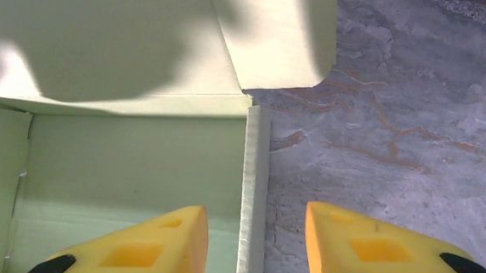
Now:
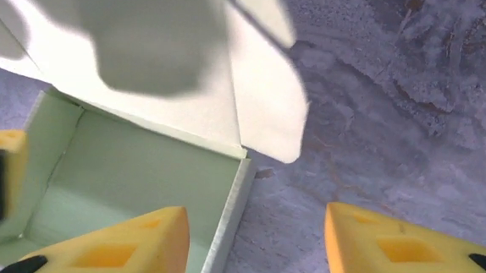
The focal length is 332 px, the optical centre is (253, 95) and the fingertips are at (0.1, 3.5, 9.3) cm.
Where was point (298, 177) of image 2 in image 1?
[338, 133]
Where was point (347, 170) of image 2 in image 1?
[401, 109]
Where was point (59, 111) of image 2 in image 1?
out of view
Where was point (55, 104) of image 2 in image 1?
out of view
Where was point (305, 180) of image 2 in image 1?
[348, 135]
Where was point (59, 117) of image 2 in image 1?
out of view
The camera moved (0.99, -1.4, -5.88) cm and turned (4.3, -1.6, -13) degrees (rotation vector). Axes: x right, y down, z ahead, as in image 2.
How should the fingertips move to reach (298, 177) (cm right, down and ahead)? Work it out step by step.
In image 1: (338, 133)
Lens distortion: small
Corrected for the turn = (338, 133) rotated by (-4.3, 1.6, 13) degrees = (335, 178)
Shift in x = 335 - 298 = 37 px
Pixels from centre = 335 - 253 = 82 px
Depth = (focal length * move right - pixels from centre * move ahead) / shift = (332 * 0.99 - 82 * (-5.88)) / 37 = (328.68 - (-482.16)) / 37 = 810.84 / 37 = 21.9 cm
Right of the camera = (x - centre x) * depth / focal length = (298 - 253) * 21.9 / 332 = 3.0 cm
Down from the camera = (y - centre y) * depth / focal length = (177 - 95) * 21.9 / 332 = 5.4 cm
From the fingertips = (right, down, depth) - fingertips = (3.0, 5.4, 21.9) - (0.1, 3.5, 9.3) = (2.9, 1.9, 12.6) cm
Between the fingers? no
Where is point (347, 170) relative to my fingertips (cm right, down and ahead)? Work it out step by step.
In image 1: (401, 109)
Lens distortion: small
Corrected for the turn = (401, 109) rotated by (-4.3, 1.6, 13) degrees = (404, 169)
Shift in x = 404 - 347 = 57 px
Pixels from centre = 404 - 253 = 151 px
Depth = (focal length * move right - pixels from centre * move ahead) / shift = (332 * 0.99 - 151 * (-5.88)) / 57 = (328.68 - (-887.88)) / 57 = 1216.56 / 57 = 21.3 cm
Right of the camera = (x - centre x) * depth / focal length = (347 - 253) * 21.3 / 332 = 6.0 cm
Down from the camera = (y - centre y) * depth / focal length = (170 - 95) * 21.3 / 332 = 4.8 cm
From the fingertips = (right, down, depth) - fingertips = (6.0, 4.8, 21.3) - (0.1, 3.5, 9.3) = (5.9, 1.3, 12.0) cm
Between the fingers? no
